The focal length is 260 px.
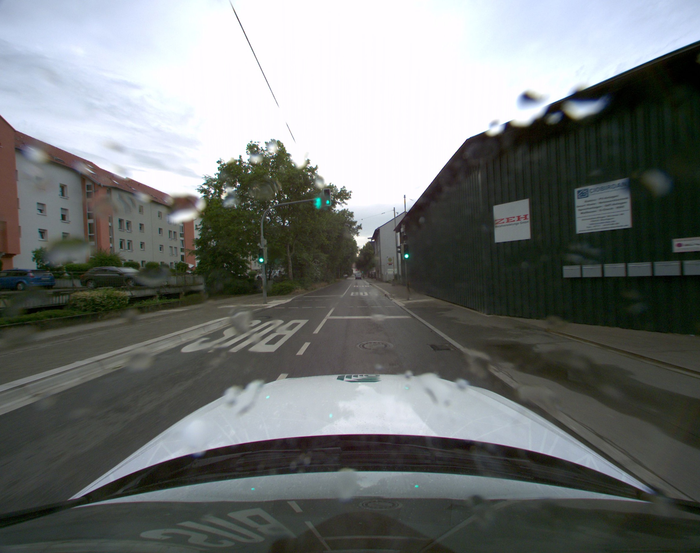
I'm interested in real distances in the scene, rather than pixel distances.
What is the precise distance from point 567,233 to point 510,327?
10.2 feet

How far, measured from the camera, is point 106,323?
35.4ft

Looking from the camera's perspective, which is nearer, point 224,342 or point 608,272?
point 224,342

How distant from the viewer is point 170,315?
1199cm

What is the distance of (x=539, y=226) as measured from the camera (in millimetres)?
7753

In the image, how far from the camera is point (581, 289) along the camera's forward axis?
7127 millimetres

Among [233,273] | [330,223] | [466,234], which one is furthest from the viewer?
[330,223]

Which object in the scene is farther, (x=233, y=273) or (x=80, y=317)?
(x=233, y=273)

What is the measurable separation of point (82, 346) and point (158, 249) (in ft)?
143

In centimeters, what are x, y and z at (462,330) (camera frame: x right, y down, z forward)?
(283, 144, 687)

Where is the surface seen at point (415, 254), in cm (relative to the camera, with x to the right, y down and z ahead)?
(447, -147, 1931)

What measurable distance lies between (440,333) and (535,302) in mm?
3553

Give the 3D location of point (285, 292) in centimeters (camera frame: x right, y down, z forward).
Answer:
(-576, 140, 2162)

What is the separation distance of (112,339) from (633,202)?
43.8ft

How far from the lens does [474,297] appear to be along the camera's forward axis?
979 centimetres

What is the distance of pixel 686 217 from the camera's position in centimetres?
578

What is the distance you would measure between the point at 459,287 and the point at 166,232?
48.4 metres

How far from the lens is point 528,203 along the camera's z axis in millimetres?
7958

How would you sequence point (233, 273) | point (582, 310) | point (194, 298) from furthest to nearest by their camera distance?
point (233, 273)
point (194, 298)
point (582, 310)

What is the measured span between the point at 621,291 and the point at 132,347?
37.5 ft

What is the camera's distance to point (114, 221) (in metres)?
34.0

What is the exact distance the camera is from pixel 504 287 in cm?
849

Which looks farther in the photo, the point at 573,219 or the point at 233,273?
the point at 233,273
